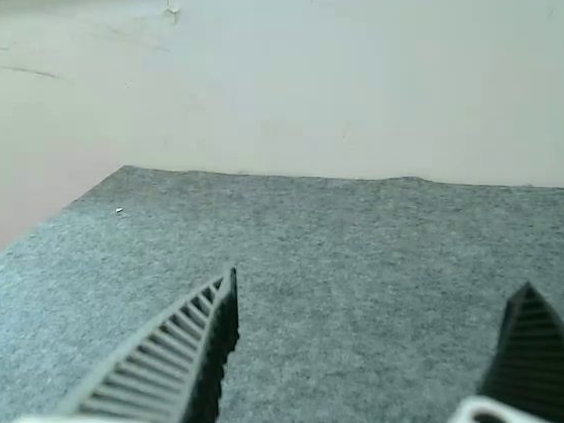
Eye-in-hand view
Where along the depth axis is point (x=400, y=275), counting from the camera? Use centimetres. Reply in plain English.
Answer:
Approximately 34.2 cm.
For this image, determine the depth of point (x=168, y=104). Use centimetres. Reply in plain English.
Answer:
Approximately 53.4 cm.
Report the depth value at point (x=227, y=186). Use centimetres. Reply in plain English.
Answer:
Somewhere near 51.7 cm.
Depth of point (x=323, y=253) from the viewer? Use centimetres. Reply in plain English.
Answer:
Roughly 37.9 cm from the viewpoint.
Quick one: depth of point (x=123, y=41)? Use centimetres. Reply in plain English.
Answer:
Its depth is about 51.5 cm.
